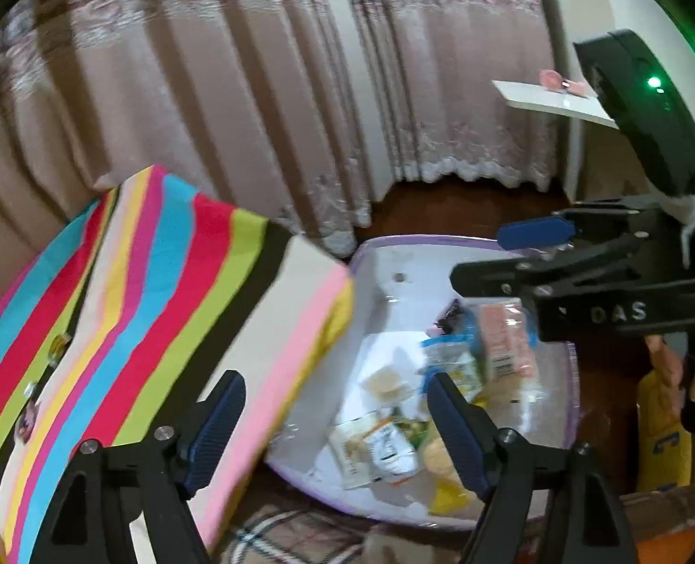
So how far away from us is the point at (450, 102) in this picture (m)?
Somewhere near 1.226 m.
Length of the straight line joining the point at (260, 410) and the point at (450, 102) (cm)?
approx 157.0 cm
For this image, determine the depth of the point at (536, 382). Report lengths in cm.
Its depth is about 25.4 cm.
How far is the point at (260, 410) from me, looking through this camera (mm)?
About 211 mm from the camera.
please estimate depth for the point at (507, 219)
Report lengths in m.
Roughly 1.301 m.
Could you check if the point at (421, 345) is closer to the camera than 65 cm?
Yes.
